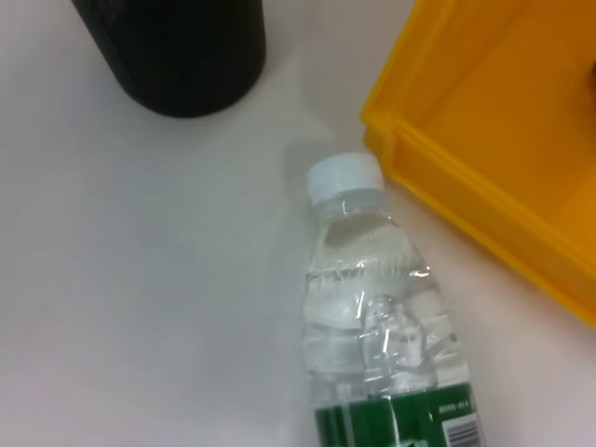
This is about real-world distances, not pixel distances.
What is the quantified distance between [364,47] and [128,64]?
0.12m

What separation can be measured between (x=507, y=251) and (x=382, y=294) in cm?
6.1

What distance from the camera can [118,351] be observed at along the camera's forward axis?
246mm

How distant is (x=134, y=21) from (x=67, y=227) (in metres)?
0.10

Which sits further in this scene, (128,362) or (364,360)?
(128,362)

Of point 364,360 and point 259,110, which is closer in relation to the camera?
point 364,360

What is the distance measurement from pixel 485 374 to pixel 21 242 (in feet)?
0.71

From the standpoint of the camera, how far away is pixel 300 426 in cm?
23.8

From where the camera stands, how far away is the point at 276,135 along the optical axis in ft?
0.92

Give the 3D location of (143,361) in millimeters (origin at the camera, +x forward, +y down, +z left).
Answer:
(245, 59, 69)

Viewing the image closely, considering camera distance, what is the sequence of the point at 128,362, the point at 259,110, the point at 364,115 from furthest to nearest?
1. the point at 259,110
2. the point at 128,362
3. the point at 364,115

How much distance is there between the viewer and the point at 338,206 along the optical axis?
0.736 ft

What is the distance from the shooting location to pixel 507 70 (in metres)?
0.29

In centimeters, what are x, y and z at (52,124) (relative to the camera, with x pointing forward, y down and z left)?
(28.0, -5.0, 12.4)

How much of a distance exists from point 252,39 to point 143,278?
11.9 cm

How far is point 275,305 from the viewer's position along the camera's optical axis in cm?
25.4

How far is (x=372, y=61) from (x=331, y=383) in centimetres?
17.2

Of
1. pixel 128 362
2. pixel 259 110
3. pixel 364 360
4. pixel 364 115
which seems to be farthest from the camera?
pixel 259 110

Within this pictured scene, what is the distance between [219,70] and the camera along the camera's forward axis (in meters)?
0.25

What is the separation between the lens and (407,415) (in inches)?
7.17

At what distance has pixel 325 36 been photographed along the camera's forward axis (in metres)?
0.30

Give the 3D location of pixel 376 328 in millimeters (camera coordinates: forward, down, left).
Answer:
(195, 36, -25)

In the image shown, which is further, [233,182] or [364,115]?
[233,182]
